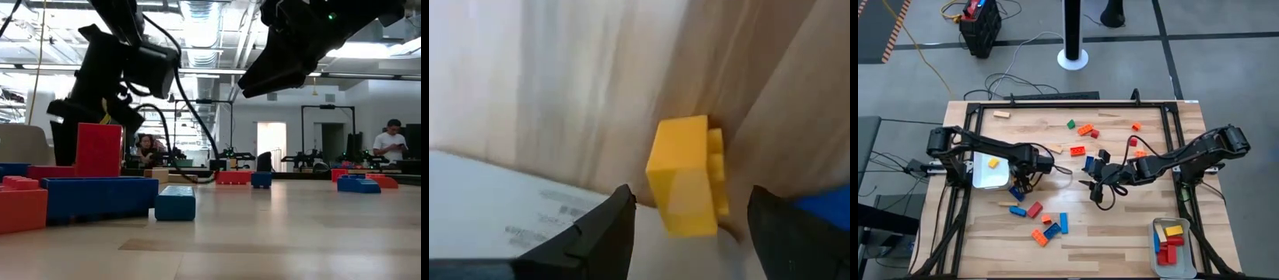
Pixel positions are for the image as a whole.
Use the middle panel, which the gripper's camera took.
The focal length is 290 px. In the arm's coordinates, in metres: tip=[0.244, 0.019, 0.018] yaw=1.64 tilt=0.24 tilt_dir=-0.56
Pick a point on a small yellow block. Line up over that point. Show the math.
Small yellow block: pixel (686, 174)
Going straight down, the gripper lands at: (690, 202)
Gap right in the image ≈ -0.002 m
Gap up in the image ≈ 0.019 m
Image right, in the arm's axes = (cos(yaw), sin(yaw)) = (cos(1.64), sin(1.64)) = (-0.069, 0.998)
Image up, in the arm's axes = (-sin(yaw), cos(yaw)) = (-0.998, -0.069)
Move = gap right · image right + gap up · image up = -0.002 · (-0.069, 0.998) + 0.019 · (-0.998, -0.069) = (-0.019, -0.003) m
Target = tip + move = (0.244, 0.019) + (-0.019, -0.003) = (0.225, 0.016) m
Distance to move = √((-0.019)² + (-0.003)²) = 0.019 m
Already lined up (within 0.02 m)? 0.019 < 0.02, so yes
